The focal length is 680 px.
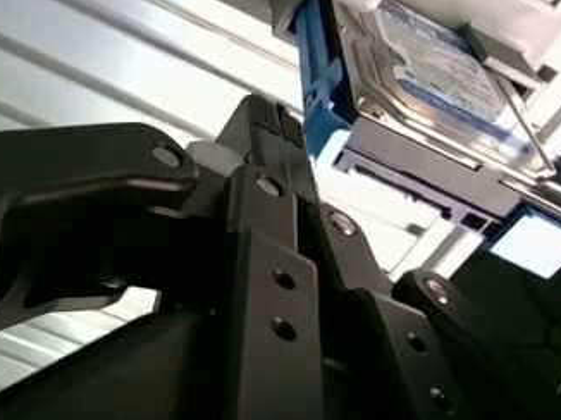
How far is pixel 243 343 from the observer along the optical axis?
7.9cm

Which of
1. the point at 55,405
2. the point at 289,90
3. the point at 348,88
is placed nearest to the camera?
the point at 55,405

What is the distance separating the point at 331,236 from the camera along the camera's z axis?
0.413 feet

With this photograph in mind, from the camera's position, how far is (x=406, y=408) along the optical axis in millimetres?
85

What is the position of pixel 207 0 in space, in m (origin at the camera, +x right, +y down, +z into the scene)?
(-0.038, -0.108, 0.347)

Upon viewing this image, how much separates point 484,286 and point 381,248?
3.900 feet

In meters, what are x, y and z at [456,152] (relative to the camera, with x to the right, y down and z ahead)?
(0.056, -0.019, 0.224)

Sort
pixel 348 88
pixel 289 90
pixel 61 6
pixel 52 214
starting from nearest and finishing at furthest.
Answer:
pixel 52 214
pixel 348 88
pixel 61 6
pixel 289 90

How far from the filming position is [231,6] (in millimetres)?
344

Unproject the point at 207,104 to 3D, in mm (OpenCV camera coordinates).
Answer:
(-42, -60, 381)

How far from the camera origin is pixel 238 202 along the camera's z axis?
0.387ft

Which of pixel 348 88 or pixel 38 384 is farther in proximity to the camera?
pixel 348 88

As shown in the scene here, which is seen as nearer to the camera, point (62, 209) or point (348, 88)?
point (62, 209)

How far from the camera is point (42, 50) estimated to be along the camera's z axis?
0.36 metres

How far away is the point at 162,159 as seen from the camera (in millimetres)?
115

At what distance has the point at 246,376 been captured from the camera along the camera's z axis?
0.245 feet

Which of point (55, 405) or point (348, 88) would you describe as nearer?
point (55, 405)

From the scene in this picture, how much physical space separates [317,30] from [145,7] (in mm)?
117

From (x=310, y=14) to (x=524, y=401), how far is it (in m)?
0.22

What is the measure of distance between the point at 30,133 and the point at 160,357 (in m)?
0.04

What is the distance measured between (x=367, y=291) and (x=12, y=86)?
1.055 feet

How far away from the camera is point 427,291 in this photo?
4.79 inches
